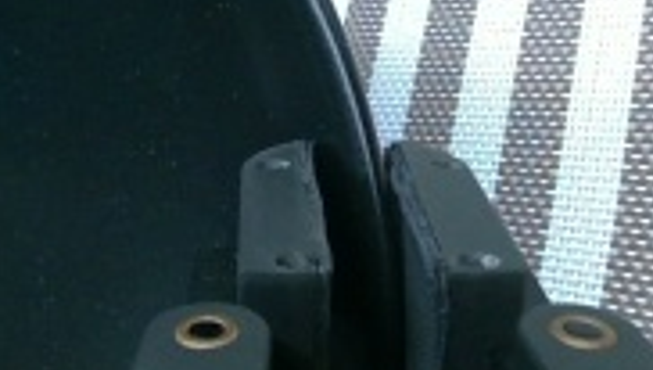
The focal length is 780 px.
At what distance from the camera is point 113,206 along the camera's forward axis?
0.160m

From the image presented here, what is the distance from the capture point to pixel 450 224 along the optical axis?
8.2 centimetres

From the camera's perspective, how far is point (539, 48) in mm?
154

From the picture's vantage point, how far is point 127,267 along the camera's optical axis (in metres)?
0.155

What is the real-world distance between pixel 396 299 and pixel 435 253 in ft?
0.052

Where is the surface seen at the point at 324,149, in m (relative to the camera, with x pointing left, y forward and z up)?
(0.000, 0.103, 0.005)

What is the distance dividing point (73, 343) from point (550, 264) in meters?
0.098

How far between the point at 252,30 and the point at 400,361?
56 mm

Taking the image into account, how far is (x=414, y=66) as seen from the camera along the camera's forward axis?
0.556ft

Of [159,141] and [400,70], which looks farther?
[400,70]

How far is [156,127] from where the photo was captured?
0.149 m

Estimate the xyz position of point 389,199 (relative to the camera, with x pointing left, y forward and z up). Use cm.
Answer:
(-0.7, 9.5, -0.2)

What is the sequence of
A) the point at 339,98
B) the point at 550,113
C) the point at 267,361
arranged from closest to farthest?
1. the point at 267,361
2. the point at 339,98
3. the point at 550,113

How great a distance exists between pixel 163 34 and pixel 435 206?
0.258 ft

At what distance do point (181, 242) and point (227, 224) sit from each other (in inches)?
0.63

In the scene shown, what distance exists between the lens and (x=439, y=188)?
89 mm

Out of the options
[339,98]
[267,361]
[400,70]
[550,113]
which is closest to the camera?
[267,361]

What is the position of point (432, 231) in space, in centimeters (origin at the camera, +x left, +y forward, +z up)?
(-1.1, 8.1, -0.5)

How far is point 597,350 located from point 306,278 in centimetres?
2.6

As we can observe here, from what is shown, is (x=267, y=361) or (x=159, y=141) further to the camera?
(x=159, y=141)

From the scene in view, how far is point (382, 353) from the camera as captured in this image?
0.091 m

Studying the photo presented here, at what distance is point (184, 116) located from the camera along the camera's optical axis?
0.142 metres

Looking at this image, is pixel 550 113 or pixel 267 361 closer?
pixel 267 361
